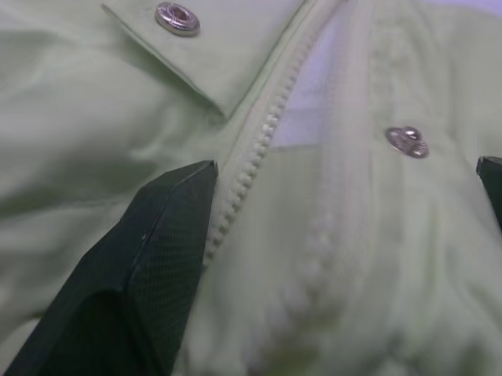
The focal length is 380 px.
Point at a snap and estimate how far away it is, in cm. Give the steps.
Position in the image: (408, 141)
Edge pixels: (393, 126), (425, 158)
Apparent size = √((425 - 393)² + (158 - 126)²) = 45 px
Physical size ≈ 1.2 cm
Depth = focal length · physical size / apparent size = 380 · 1.2 / 45 = 10.1 cm
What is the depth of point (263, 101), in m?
0.107
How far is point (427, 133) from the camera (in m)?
0.101
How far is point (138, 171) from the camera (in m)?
0.093
